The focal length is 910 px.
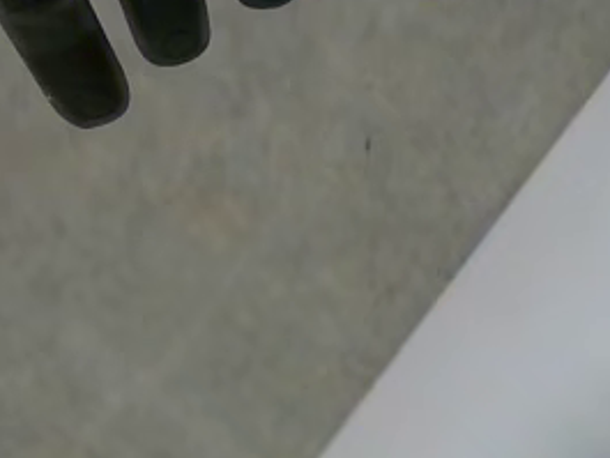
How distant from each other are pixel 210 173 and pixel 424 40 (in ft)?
0.533

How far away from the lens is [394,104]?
599 millimetres

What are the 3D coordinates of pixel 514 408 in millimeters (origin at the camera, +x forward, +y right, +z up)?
(400, 95, -82)

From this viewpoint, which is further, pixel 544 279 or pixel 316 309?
pixel 316 309

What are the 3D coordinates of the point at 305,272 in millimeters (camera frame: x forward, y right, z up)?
(603, 1, -29)

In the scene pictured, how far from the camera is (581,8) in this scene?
1.987 ft

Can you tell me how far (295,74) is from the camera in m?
0.591

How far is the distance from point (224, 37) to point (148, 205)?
114 millimetres

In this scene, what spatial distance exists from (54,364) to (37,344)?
16 millimetres

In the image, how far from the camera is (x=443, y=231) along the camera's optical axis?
609 millimetres

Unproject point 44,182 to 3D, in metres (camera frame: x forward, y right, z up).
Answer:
(0.582, -0.155, 0.026)

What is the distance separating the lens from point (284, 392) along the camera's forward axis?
1.995 ft

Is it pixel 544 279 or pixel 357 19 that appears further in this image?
pixel 357 19

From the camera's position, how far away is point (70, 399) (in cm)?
59.5

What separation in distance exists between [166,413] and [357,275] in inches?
6.08

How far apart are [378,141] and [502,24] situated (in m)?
0.114

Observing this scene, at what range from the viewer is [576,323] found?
1.315ft

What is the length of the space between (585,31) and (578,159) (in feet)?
0.378

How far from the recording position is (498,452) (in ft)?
1.272

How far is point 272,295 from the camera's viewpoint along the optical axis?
0.602 m
